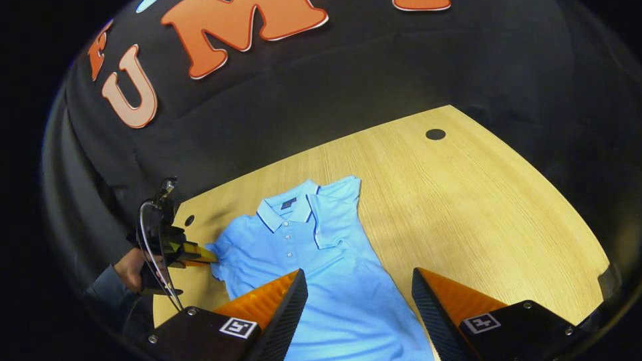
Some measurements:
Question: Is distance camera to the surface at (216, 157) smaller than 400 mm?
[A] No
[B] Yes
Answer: [A] No

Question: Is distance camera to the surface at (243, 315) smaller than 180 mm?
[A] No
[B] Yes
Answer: [B] Yes

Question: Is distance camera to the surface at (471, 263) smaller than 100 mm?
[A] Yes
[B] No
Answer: [B] No

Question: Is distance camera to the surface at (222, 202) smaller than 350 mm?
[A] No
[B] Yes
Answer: [A] No

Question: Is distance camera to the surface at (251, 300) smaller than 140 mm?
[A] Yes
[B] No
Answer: [A] Yes

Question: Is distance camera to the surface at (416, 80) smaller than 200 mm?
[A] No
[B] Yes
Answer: [A] No

